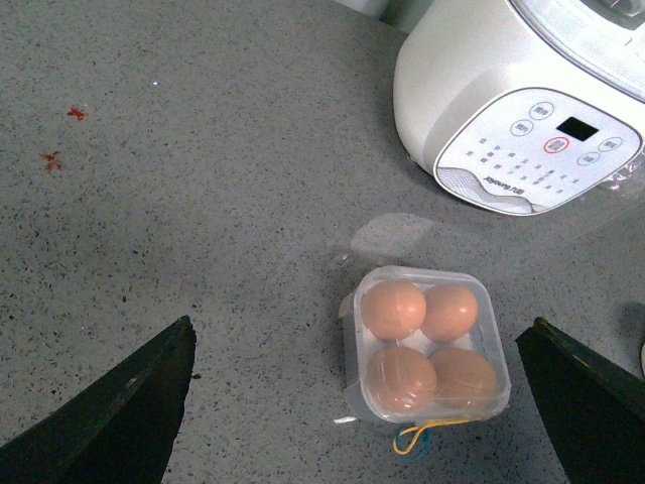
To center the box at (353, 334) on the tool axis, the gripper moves 1 centimeter right and 12 centimeters down.
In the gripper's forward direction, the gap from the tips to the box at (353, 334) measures 13 centimeters.
